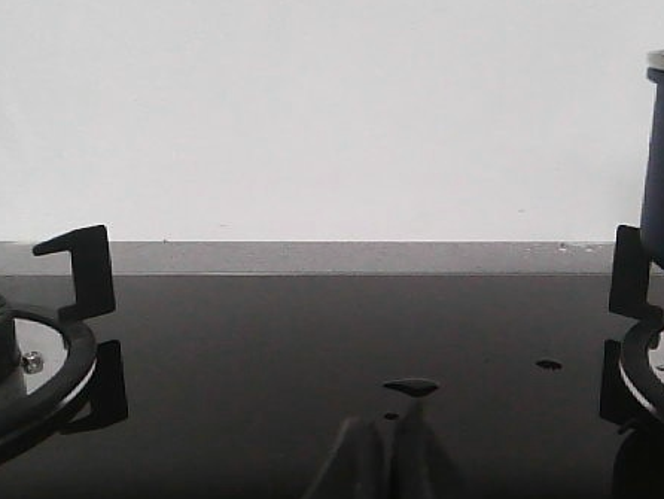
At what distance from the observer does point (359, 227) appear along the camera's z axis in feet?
1.940

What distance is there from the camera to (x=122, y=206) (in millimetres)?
600

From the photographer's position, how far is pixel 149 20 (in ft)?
1.819

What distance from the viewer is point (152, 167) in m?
0.588

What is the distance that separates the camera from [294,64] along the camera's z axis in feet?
1.827

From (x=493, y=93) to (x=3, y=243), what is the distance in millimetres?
402

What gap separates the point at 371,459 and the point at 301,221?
20.04 inches

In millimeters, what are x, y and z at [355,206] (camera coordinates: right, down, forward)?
(19, -35, 586)

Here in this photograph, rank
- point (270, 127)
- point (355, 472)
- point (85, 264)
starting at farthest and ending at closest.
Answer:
point (270, 127), point (85, 264), point (355, 472)

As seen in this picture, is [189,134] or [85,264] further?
[189,134]

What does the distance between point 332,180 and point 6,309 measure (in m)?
0.276

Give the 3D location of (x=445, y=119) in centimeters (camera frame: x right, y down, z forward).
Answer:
(8.7, -9.9, 56.0)

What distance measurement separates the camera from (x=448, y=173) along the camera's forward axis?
0.573m

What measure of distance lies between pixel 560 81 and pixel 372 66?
0.464ft

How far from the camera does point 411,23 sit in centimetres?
54.2

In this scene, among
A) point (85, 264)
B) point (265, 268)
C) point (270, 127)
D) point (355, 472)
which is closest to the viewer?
point (355, 472)

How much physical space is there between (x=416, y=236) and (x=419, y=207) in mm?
24

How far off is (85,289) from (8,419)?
0.103 m

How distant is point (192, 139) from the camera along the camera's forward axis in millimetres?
579

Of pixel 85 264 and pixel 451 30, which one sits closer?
pixel 85 264

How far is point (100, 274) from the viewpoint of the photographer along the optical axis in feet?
1.365

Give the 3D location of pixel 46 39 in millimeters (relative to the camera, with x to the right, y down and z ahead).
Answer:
(-208, -154, 564)

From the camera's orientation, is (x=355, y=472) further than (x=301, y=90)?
No
